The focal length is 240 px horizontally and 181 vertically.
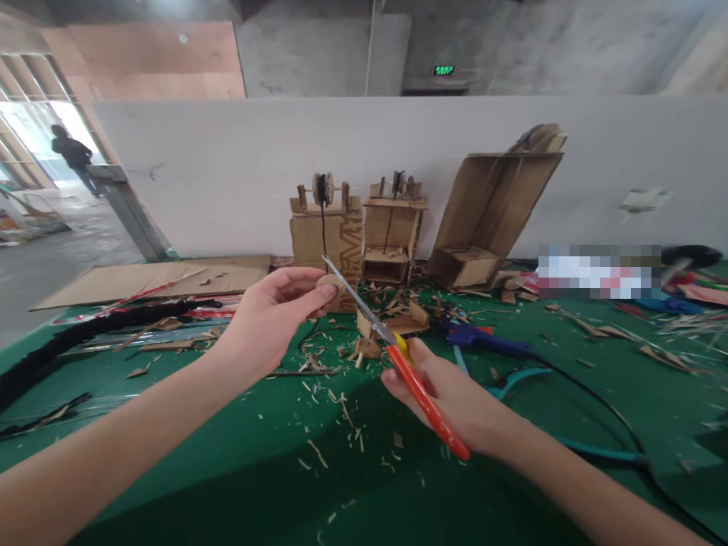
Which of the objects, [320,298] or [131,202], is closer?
[320,298]

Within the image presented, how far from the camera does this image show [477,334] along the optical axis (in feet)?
1.20

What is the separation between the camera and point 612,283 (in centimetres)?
54.9

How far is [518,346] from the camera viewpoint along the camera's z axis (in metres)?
0.35

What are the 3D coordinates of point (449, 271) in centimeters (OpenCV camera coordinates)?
(17.1, -0.4, 52.2)

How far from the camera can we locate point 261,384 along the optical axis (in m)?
0.27

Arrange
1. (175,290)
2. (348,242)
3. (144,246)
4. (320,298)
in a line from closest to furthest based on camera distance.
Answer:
(320,298) < (348,242) < (175,290) < (144,246)

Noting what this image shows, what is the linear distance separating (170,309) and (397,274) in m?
0.43

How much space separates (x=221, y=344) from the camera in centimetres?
16.2

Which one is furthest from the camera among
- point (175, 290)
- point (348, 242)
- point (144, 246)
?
point (144, 246)

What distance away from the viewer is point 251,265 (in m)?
0.53

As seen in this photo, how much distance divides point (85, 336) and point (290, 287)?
1.147 feet

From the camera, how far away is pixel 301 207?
0.28 metres

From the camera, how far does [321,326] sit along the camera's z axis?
0.38 m

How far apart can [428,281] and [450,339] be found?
207mm

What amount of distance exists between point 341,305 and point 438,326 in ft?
0.52

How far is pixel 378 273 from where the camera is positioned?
1.689ft

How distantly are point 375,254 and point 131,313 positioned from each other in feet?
1.43

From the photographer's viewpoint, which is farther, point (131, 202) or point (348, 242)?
point (131, 202)

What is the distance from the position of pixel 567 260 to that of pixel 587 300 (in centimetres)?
11.3

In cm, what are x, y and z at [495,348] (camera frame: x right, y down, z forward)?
(17.5, 13.5, 35.6)

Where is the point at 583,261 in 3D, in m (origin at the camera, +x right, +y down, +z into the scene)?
(0.441, -0.032, 0.563)
